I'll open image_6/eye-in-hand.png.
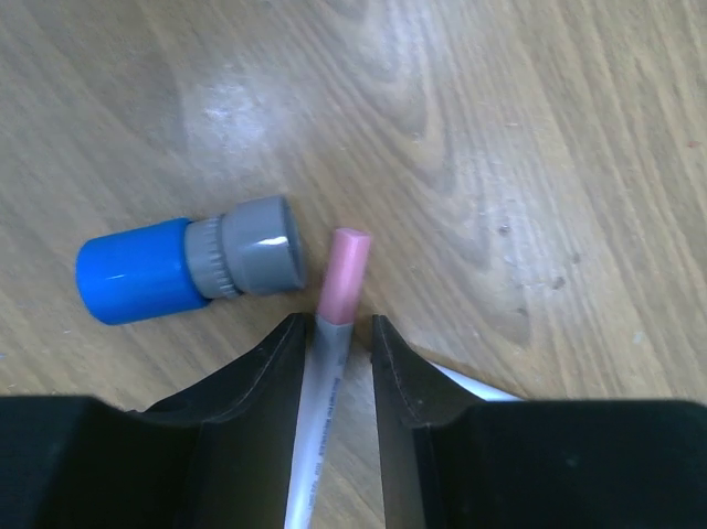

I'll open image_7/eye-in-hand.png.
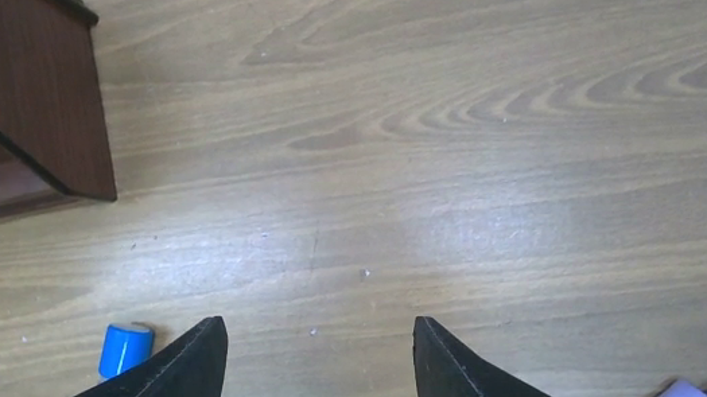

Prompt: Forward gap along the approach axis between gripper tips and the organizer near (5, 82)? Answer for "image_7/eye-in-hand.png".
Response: ~16.3 cm

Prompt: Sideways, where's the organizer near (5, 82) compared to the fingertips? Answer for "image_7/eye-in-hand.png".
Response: Left by 16.4 cm

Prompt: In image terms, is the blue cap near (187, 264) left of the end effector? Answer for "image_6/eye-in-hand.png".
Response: Yes

